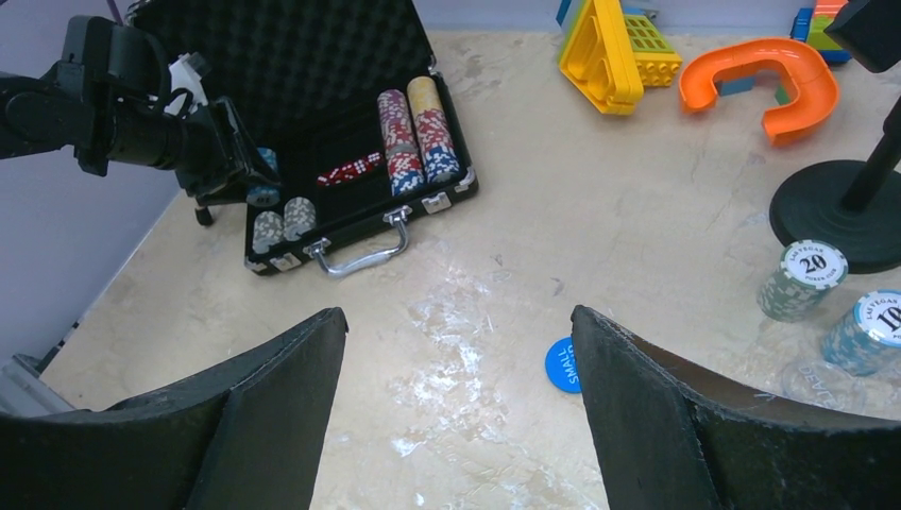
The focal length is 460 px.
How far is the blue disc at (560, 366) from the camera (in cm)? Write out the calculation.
Real span ~ 4.4 cm
Endpoints: (556, 342), (566, 391)
Apparent span = sqrt((566 - 556)**2 + (391 - 342)**2) = 50 px
Distance = focal length * real span / apparent span = 460 * 4.4 / 50 = 40.5 cm
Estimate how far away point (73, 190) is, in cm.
66.1
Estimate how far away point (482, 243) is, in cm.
50.3
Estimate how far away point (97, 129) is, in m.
0.39
